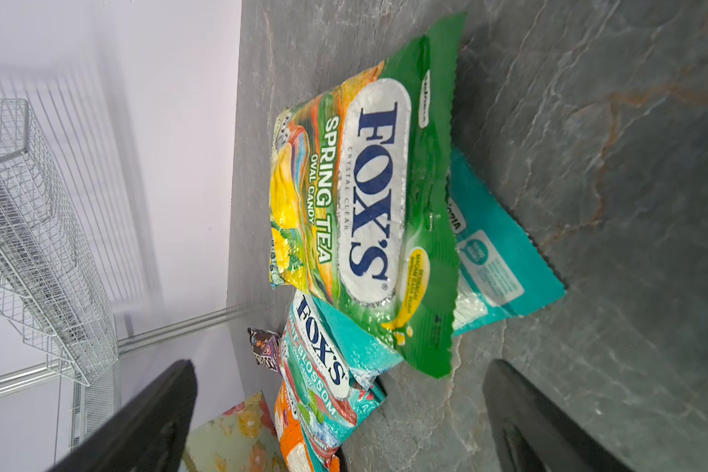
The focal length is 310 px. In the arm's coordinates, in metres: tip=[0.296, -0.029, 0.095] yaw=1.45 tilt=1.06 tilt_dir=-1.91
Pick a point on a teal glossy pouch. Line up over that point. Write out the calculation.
Teal glossy pouch: pixel (497, 267)
Spot straight below the gripper: (444, 330)
Error right in the image ~ -0.006 m (as if seen from straight overhead; perspective puts the point's pixel right of the landing spot)
Error up in the image ~ 0.013 m
Image right, in the arm's axes = (cos(yaw), sin(yaw)) = (cos(1.45), sin(1.45)) = (0.121, 0.993)
Image up, in the arm's axes = (-sin(yaw), cos(yaw)) = (-0.993, 0.121)
Move = error right * image right + error up * image up = -0.006 * (0.121, 0.993) + 0.013 * (-0.993, 0.121) = (-0.014, -0.004) m
Target = tip + move = (0.296, -0.029) + (-0.014, -0.004) = (0.282, -0.033) m
Distance to move = sqrt((-0.014)**2 + (-0.004)**2) = 0.015 m
Already lined up (within 0.02 m)? 0.015 < 0.02, so yes
